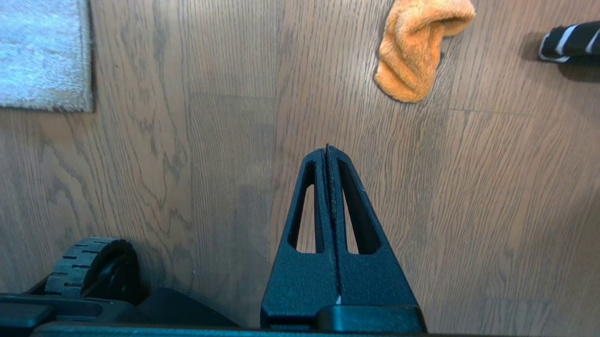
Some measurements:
Which one's nearer, the cloth located at 417,47 or pixel 565,231?
A: pixel 565,231
B: the cloth located at 417,47
B
Report the depth difference of pixel 400,249 with respect to the base wheel located at 89,269.
A: 0.042 meters
B: 0.080 meters
B
Find the depth of pixel 228,221.
A: 0.495 meters
B: 0.315 meters
A
Depth of pixel 117,40 from the viewer?
A: 0.429 meters
B: 0.304 meters
A
